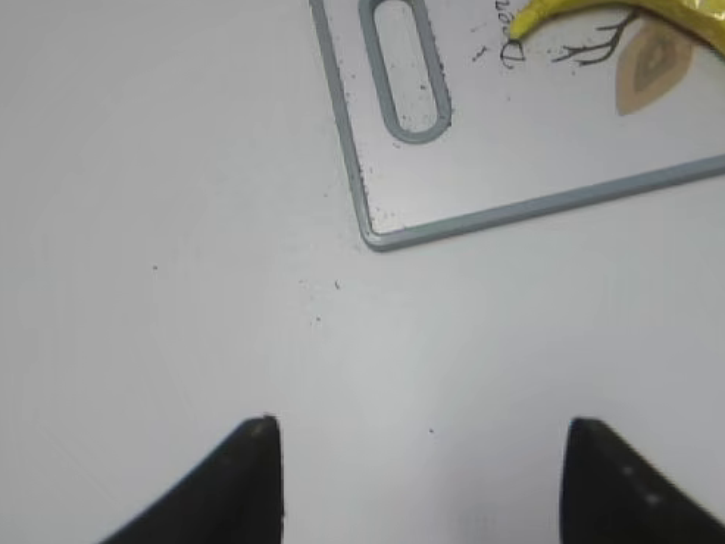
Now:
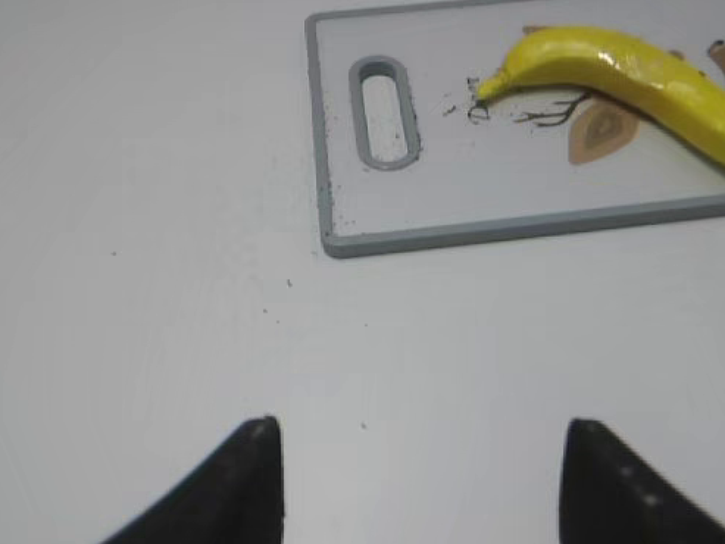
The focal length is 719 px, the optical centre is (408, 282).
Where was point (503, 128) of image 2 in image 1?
[541, 72]
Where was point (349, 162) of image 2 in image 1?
[376, 136]
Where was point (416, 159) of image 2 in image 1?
[449, 125]
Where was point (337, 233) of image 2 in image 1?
[377, 229]
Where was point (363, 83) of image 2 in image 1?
[376, 12]
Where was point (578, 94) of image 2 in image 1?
[624, 14]
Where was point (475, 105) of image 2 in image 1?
[508, 41]
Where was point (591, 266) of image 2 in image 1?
[644, 242]
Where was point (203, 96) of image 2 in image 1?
[201, 53]
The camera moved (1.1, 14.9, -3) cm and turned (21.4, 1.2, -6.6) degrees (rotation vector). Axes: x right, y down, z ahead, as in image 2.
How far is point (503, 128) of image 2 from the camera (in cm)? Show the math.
Same point in image 1: (541, 72)
Lens distortion: small
Corrected for the turn = (541, 72) rotated by (-21.4, -1.2, 6.6) degrees = (528, 361)
Parallax in y = 361 - 128 = 233 px
Pixels from centre = 361 - 282 = 79 px
Depth = (focal length × move down - pixels from centre × move ahead) / parallax = (719 × 14.9 - 79 × (-3)) / 233 = (10713.1 - (-237)) / 233 = 10950.1 / 233 = 47.0 cm
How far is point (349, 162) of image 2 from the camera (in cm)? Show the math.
Same point in image 1: (376, 136)
Lens distortion: small
Corrected for the turn = (376, 136) rotated by (-21.4, -1.2, 6.6) degrees = (362, 404)
Parallax in y = 404 - 162 = 242 px
Pixels from centre = 404 - 282 = 122 px
Depth = (focal length × move down - pixels from centre × move ahead) / parallax = (719 × 14.9 - 122 × (-3)) / 242 = (10713.1 - (-366)) / 242 = 11079.1 / 242 = 45.8 cm
